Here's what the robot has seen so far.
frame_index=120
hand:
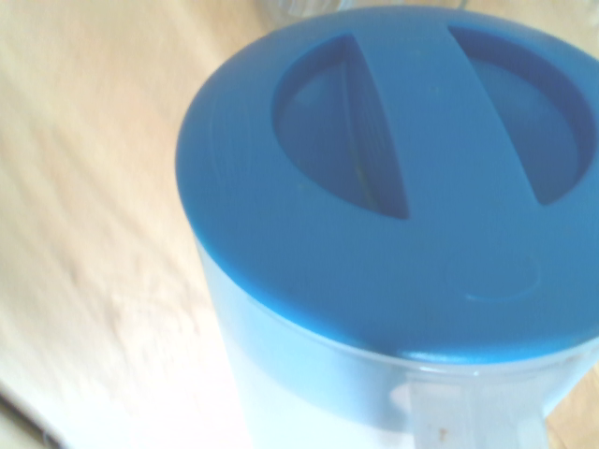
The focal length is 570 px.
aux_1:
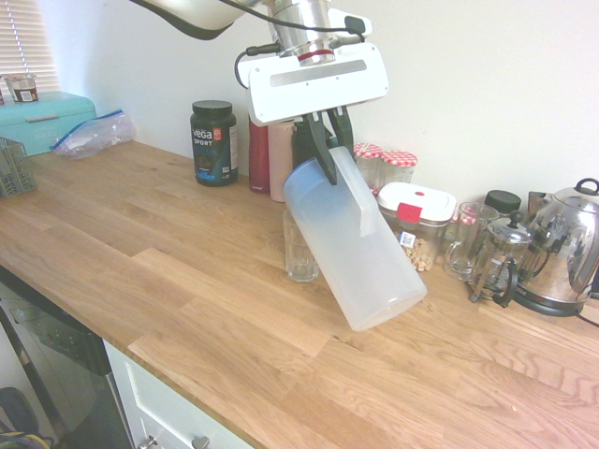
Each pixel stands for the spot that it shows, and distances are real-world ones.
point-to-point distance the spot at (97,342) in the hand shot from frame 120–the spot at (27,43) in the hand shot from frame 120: 0.211 m
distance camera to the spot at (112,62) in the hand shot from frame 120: 0.345 m
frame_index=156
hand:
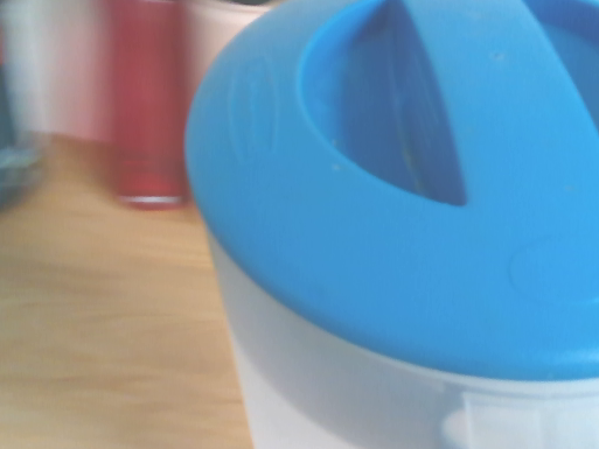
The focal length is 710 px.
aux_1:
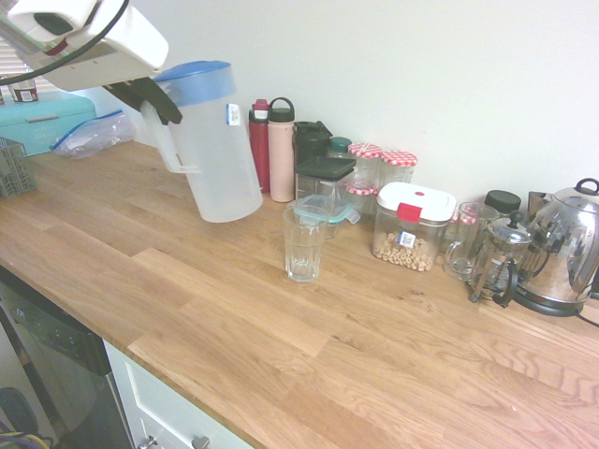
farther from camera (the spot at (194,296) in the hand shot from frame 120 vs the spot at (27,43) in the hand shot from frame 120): the spot at (194,296) in the hand shot from frame 120
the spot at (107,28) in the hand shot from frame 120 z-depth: 0.337 m
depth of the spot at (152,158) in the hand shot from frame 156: 0.613 m
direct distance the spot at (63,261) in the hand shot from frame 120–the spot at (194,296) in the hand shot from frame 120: 0.091 m
